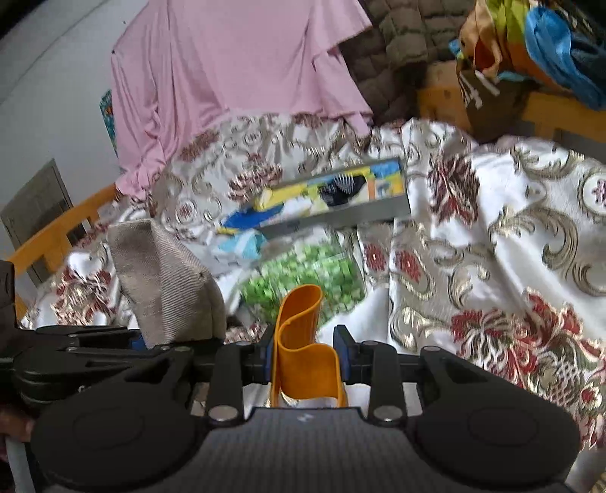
The point at x=363, y=66 is at a depth of 75.2 centimeters.
A string stretched from the point at x=125, y=467 to the point at x=227, y=171 would measure 78.4 centimeters.
The distance from the camera to the point at x=300, y=372 is 10.8 centimeters.
Seen from the camera, the point at x=227, y=171 lies at a depth of 73.4 centimeters.
